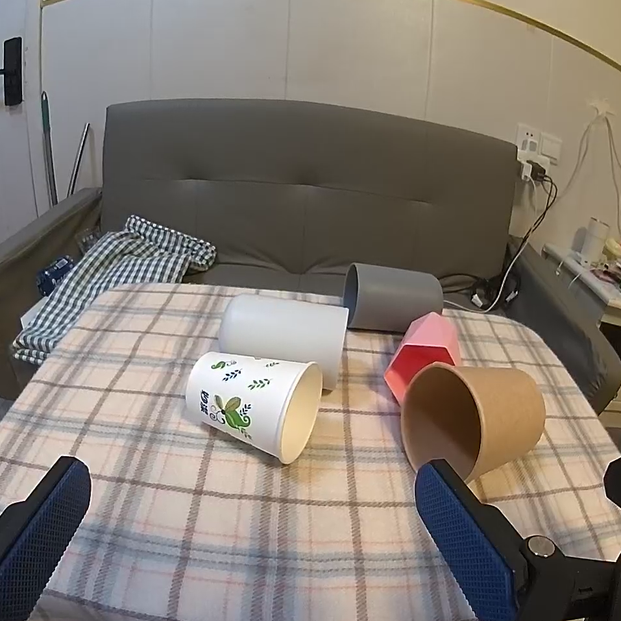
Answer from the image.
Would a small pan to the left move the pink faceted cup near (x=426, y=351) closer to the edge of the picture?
yes
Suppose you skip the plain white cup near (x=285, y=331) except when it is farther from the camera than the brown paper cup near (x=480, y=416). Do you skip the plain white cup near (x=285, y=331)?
no
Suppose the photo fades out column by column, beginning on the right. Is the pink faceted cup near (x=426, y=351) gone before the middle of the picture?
yes
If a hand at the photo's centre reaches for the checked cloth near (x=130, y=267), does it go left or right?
left
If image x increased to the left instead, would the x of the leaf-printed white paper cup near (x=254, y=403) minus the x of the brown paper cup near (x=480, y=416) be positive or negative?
positive
